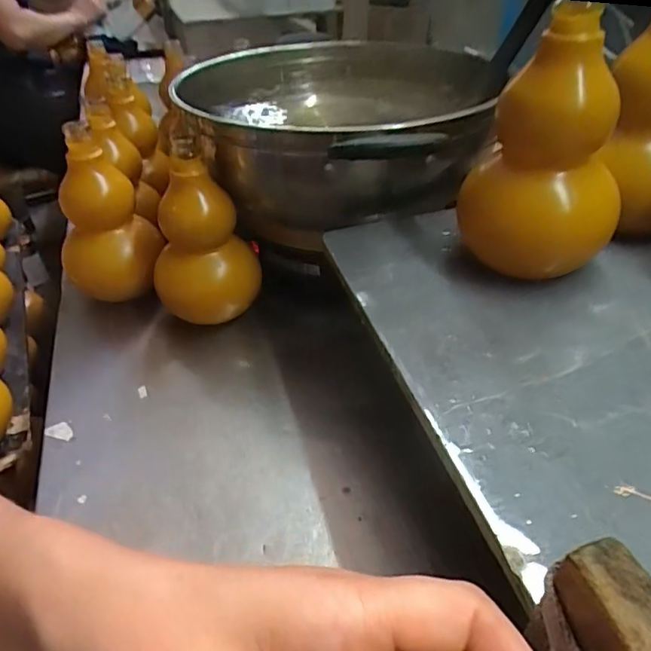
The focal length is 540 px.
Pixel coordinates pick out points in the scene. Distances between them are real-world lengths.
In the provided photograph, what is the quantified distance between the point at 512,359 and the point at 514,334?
0.023m

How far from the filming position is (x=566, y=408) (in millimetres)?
290

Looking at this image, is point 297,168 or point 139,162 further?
point 139,162

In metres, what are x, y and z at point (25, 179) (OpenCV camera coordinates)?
(-0.717, -0.348, 1.296)

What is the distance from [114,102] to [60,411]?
310 millimetres

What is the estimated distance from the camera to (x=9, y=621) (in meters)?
0.172

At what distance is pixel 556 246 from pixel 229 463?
11.12 inches

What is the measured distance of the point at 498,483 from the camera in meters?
0.260

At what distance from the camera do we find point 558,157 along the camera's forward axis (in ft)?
1.063

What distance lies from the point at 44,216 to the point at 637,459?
1.664 m

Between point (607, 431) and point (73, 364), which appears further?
point (73, 364)

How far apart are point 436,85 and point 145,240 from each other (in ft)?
1.046

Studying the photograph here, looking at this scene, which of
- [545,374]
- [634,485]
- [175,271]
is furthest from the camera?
[175,271]

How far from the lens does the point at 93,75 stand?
66.3 cm

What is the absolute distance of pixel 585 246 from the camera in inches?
13.99

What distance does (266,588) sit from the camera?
15.1 centimetres

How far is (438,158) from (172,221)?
231 millimetres

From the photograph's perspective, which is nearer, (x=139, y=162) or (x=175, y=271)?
(x=175, y=271)

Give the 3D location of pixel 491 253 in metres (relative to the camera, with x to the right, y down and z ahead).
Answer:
(0.110, -0.048, 0.359)

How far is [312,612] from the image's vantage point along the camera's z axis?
14.6 cm

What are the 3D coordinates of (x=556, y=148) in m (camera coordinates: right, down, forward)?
(0.136, -0.104, 0.320)

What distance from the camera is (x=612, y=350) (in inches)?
12.69

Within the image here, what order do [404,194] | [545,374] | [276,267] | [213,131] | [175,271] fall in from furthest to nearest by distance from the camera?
[276,267] > [175,271] > [404,194] > [213,131] > [545,374]
